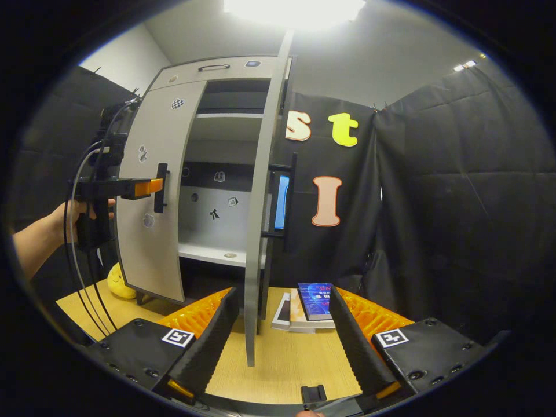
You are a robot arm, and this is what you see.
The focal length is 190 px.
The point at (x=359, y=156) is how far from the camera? Looks like 79.4 centimeters.
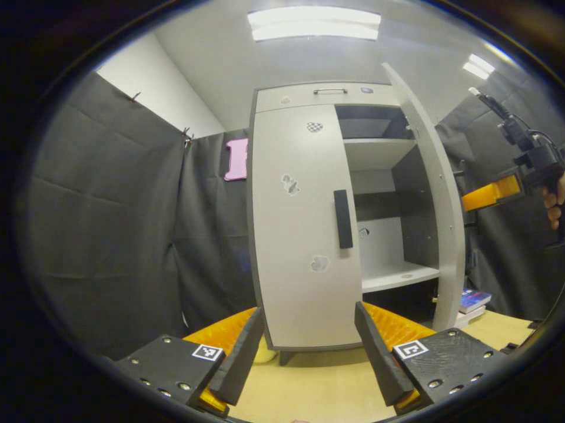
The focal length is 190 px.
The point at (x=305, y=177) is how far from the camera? Looks like 49.6 centimeters.
